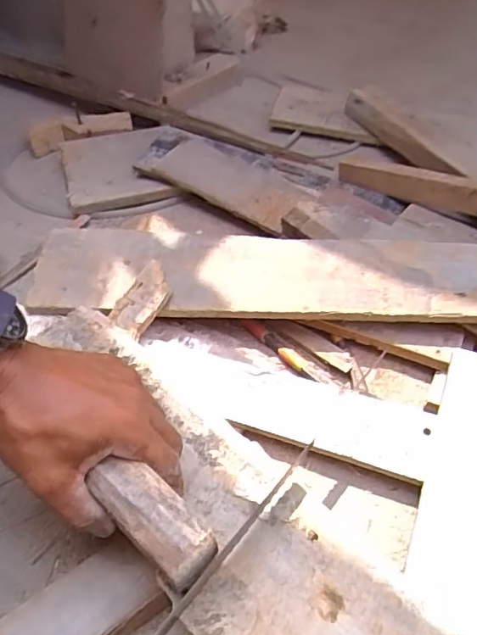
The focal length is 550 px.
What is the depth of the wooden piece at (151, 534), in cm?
34.1
